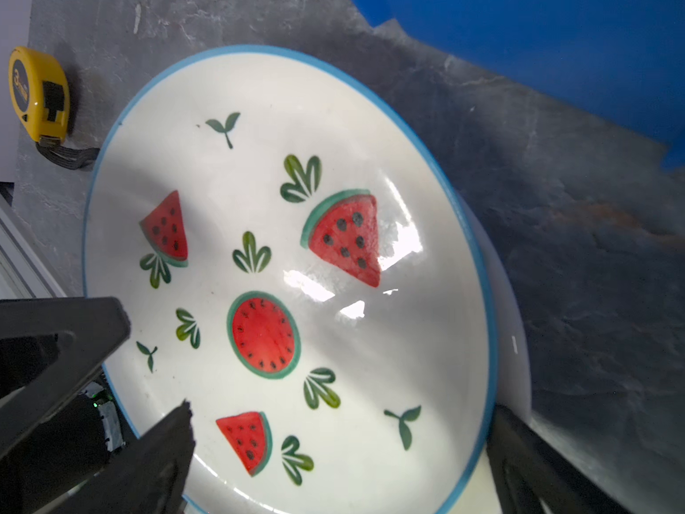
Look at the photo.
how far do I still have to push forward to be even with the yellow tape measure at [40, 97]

about 19.2 cm

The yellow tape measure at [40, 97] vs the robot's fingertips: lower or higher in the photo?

higher

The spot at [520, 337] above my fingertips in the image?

yes

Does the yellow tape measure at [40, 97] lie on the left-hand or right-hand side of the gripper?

left

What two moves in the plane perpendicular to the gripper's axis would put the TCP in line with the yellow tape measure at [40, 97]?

22.3 cm to the left, 8.4 cm up

